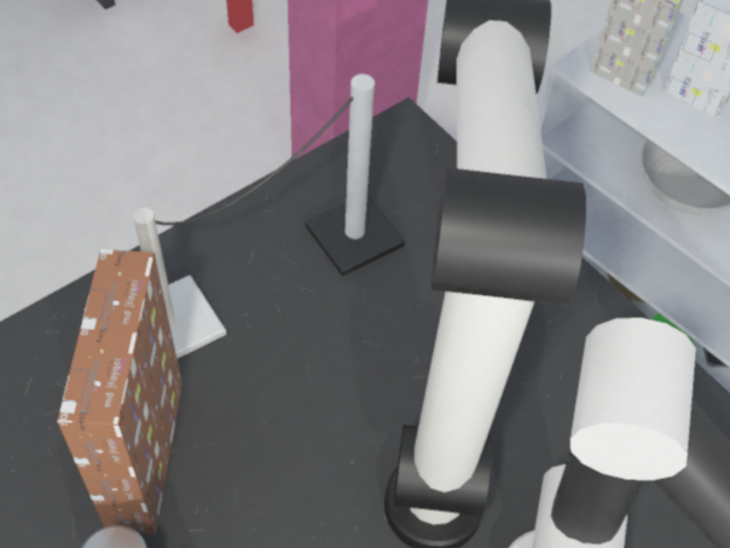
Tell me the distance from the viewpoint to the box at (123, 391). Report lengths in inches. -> 41.1
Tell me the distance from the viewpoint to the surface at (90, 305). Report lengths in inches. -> 43.4
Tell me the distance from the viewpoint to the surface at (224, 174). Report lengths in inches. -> 102.6
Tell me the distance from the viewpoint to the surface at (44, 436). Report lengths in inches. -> 52.5
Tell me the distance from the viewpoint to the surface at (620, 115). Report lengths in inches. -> 63.1
